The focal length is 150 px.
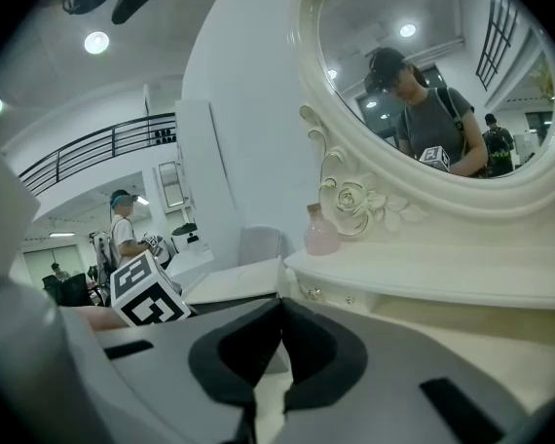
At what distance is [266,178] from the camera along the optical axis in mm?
571

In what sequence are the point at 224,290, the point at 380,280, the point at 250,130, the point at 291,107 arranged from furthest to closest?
the point at 250,130 > the point at 291,107 > the point at 224,290 > the point at 380,280

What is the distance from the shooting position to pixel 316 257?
11.21 inches

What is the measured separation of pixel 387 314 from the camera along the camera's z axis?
0.18 m

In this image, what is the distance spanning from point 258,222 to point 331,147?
1.730 ft

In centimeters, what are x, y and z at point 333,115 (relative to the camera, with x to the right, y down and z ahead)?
(10.4, -20.1, 23.1)

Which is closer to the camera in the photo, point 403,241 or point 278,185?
point 403,241

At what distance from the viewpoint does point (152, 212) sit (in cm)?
219.5

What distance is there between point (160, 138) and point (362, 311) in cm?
386.6

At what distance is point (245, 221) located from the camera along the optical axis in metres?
0.86

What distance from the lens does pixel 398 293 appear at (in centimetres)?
13.0

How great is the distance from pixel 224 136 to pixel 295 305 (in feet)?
3.19

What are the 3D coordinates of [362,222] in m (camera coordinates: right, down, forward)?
(0.168, 0.000, 0.264)

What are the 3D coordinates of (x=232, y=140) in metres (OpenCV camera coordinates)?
(-0.247, -0.443, 0.729)

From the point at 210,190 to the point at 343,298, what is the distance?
0.93m

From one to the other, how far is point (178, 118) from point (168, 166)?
2076 mm

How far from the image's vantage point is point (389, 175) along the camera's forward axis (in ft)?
0.64

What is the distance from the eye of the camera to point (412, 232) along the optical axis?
0.19 meters

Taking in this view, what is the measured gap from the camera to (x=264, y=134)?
0.50 meters

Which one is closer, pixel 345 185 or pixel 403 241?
pixel 403 241

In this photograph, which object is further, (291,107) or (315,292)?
(291,107)

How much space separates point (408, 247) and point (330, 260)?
0.463 ft

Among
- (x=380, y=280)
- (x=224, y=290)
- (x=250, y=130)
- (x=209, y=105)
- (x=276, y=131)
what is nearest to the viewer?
(x=380, y=280)
